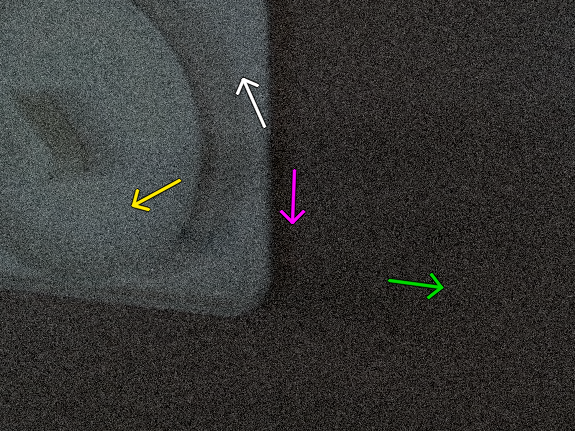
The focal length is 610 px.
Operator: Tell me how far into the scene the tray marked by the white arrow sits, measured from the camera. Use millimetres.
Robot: about 372 millimetres
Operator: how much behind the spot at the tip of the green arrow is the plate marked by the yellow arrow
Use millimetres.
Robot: about 63 millimetres
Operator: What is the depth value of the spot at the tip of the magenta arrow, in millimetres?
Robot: about 382 millimetres
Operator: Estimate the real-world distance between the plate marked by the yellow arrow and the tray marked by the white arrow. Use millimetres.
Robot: about 115 millimetres
